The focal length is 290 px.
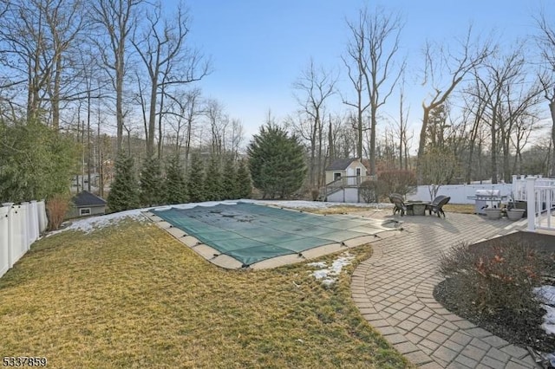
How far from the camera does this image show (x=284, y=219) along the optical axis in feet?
30.7

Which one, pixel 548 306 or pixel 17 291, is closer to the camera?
pixel 548 306

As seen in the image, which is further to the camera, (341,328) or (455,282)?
(455,282)

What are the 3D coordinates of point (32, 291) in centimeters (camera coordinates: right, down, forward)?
(-346, 151, 410)

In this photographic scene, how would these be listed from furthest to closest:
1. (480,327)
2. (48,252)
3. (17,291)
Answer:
(48,252) > (17,291) > (480,327)

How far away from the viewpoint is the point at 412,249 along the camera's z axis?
5594mm

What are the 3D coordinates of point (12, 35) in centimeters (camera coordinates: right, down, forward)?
(-967, -543, 1059)

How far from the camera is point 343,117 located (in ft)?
103

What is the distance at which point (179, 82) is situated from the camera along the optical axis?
20.6 metres

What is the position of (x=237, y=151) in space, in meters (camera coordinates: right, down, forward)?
(-4.42, -3.66, 31.83)

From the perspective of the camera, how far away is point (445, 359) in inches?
88.1

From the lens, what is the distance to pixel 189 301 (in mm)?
3482

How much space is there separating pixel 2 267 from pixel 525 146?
37634mm

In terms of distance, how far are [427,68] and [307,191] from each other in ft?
40.2

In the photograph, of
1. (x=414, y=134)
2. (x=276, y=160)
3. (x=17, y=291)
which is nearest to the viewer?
(x=17, y=291)

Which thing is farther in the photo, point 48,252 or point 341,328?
point 48,252

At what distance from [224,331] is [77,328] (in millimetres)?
1516

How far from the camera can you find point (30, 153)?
26.1ft

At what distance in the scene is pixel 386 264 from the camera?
15.4 feet

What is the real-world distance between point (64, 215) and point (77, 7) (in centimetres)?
945

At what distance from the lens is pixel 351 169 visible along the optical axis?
25.4 meters

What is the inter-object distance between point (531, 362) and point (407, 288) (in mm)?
1516

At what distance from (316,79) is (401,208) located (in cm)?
1925
